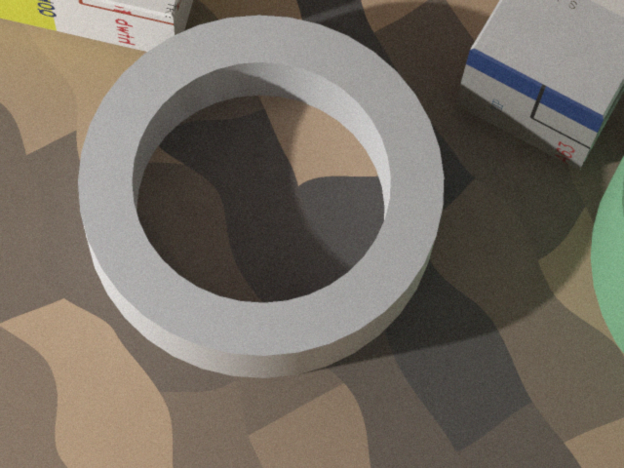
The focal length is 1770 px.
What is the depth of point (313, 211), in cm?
54.4
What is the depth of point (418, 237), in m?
0.52
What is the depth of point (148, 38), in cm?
55.0
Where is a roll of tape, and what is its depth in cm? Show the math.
Position in the image: (273, 71)
Edge pixels: (79, 196), (443, 196)
Apparent span = 443 - 79 = 364 px
Physical span ≈ 10.6 cm
Distance = focal length * physical span / apparent span = 1770 * 10.6 / 364 = 51.5 cm
